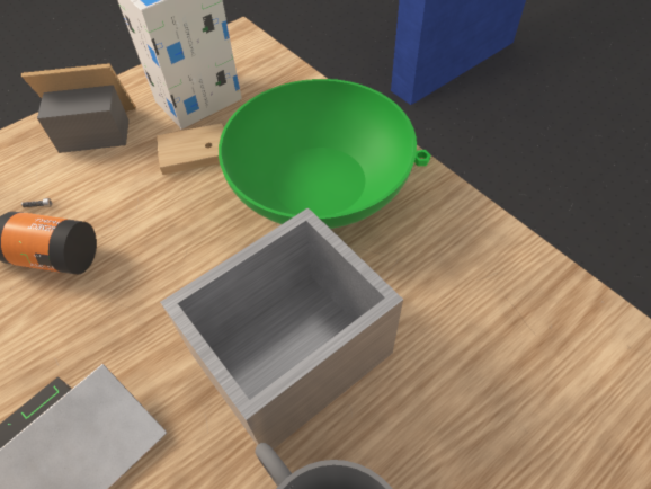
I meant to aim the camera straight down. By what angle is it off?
36 degrees
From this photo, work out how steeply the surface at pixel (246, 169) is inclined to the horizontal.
43 degrees
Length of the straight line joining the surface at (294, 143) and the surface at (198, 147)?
0.106m
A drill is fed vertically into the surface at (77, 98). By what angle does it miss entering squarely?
0 degrees
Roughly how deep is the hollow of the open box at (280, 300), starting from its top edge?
0.083m
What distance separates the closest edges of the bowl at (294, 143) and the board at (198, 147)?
0.028m
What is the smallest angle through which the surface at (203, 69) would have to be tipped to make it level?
90 degrees
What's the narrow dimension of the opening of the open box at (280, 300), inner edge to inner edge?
0.091m
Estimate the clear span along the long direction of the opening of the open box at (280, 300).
0.116m
